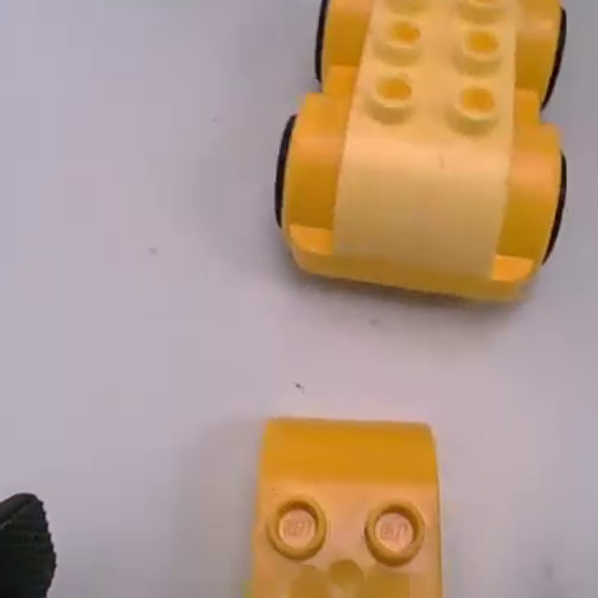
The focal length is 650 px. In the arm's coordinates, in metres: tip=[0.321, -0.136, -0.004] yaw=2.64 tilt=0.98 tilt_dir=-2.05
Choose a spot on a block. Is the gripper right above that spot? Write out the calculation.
Block: pixel (346, 588)
Spot straight below the gripper: (349, 543)
Offset right in the image ≈ -0.001 m
Offset up in the image ≈ -0.007 m
Image right, in the arm's axes = (cos(yaw), sin(yaw)) = (cos(2.64), sin(2.64)) = (-0.877, 0.481)
Image up, in the arm's axes = (-sin(yaw), cos(yaw)) = (-0.481, -0.877)
Move = offset right × image right + offset up × image up = -0.001 × (-0.877, 0.481) + (-0.007) × (-0.481, -0.877) = (0.004, 0.006) m
Goal = tip + move = (0.321, -0.136) + (0.004, 0.006) = (0.325, -0.130) m
Distance to move = √(0.004² + 0.006²) = 0.007 m
Lined up (within 0.02 m)? 0.007 < 0.02, so yes
